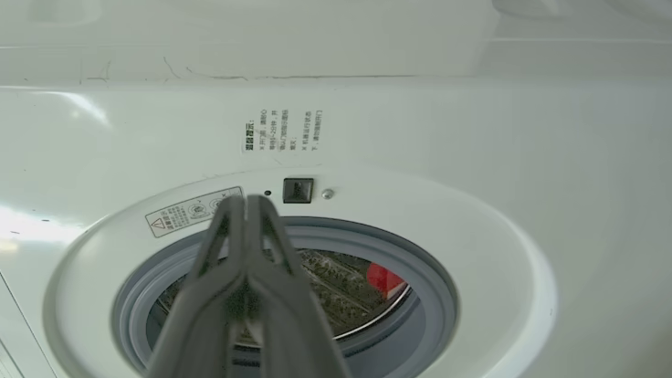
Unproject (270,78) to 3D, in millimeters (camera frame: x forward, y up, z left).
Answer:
(258, 65, 38)

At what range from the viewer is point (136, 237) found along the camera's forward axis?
342mm

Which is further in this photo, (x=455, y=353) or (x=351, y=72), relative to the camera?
(x=455, y=353)

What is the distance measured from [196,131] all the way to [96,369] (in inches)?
13.82

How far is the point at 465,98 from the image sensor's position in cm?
28.6

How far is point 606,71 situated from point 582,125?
0.034 metres

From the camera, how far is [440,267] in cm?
42.3

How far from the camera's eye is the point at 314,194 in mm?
341

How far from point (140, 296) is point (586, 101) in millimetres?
368

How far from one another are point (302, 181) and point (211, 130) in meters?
0.085

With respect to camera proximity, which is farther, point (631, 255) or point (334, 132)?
point (631, 255)

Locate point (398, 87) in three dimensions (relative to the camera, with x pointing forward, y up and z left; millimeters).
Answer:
(273, 59, -35)

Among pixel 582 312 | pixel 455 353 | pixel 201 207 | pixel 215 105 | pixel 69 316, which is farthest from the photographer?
pixel 455 353

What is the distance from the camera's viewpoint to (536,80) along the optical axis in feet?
0.949

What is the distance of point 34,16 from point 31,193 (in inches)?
5.55

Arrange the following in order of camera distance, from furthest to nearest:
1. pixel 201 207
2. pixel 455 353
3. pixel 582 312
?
1. pixel 455 353
2. pixel 582 312
3. pixel 201 207

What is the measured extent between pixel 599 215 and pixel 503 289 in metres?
0.116

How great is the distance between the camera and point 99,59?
256mm

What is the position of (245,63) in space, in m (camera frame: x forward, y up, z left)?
(0.268, 0.077, 0.055)

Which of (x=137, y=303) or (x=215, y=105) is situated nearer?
(x=215, y=105)

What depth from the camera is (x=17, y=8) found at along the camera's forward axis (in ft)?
1.040

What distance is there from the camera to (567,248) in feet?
1.283

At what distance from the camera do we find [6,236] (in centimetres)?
29.9
